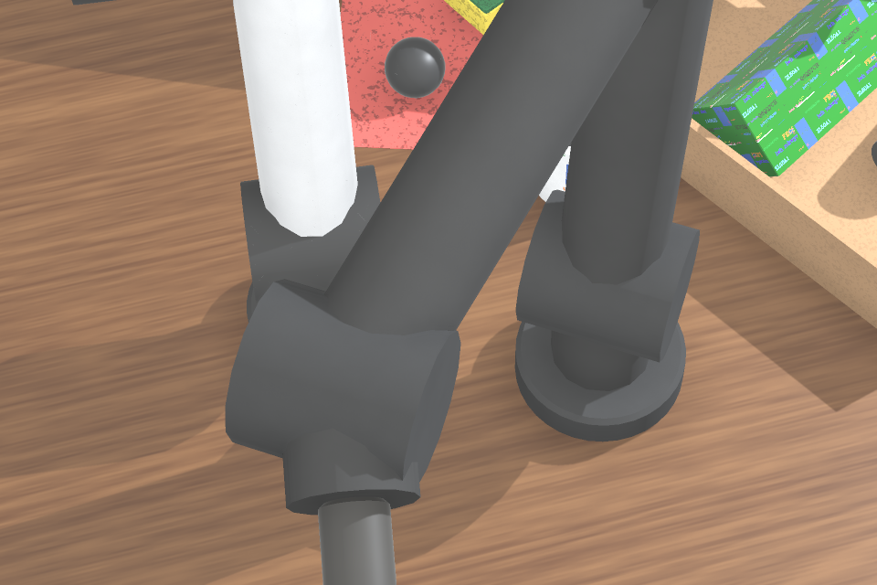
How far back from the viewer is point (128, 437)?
1.668 metres

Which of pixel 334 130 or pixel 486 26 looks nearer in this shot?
pixel 334 130

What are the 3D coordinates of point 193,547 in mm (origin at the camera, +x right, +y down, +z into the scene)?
(-188, 196, 1618)

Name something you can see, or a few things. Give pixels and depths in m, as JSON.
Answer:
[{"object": "ball", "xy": [415, 67], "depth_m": 1.795}]

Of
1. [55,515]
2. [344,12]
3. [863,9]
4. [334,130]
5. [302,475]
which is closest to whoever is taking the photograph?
[302,475]

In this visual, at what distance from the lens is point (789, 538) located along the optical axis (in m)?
1.614

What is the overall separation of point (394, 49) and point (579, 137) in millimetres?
403

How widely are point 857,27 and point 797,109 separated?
9.3cm

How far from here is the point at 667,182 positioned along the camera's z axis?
4.769 feet

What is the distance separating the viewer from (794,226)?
1.703m

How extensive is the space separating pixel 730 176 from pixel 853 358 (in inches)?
7.03

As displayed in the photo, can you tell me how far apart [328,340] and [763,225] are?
0.622 m

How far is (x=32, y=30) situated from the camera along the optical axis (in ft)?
6.178

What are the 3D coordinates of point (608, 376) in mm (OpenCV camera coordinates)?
(131, 64, 1623)

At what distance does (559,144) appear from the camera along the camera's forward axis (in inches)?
49.10

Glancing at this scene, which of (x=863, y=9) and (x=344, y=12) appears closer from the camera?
(x=863, y=9)

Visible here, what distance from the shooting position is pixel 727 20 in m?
1.872

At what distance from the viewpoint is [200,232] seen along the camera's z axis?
1768 mm
